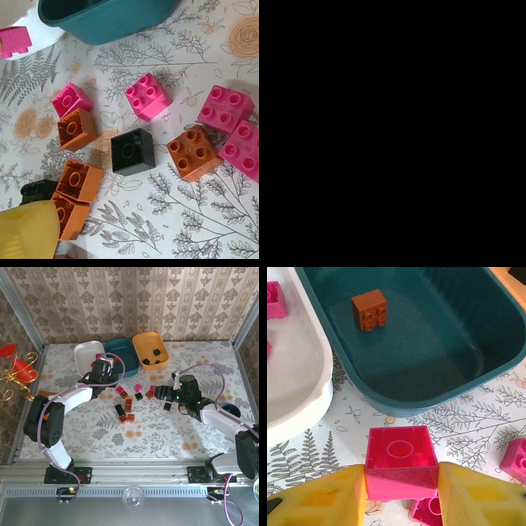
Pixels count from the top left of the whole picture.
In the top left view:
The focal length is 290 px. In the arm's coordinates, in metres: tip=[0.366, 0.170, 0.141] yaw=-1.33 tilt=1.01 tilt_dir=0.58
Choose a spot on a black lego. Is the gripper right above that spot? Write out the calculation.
Black lego: at (131, 151)
Where the gripper would land: (257, 232)
Gap right in the picture ≈ -0.088 m
Gap up in the picture ≈ 0.066 m
Picture right, in the arm's axes = (cos(yaw), sin(yaw)) = (cos(-1.33), sin(-1.33)) = (0.238, -0.971)
Picture up, in the arm's axes = (-sin(yaw), cos(yaw)) = (0.971, 0.238)
Move = gap right · picture right + gap up · picture up = -0.088 · (0.238, -0.971) + 0.066 · (0.971, 0.238) = (0.043, 0.101) m
Goal = tip + move = (0.366, 0.170) + (0.043, 0.101) = (0.409, 0.271) m
Distance to move = √(0.043² + 0.101²) = 0.110 m
Lined up (within 0.02 m)? 0.110 ≥ 0.02, so no
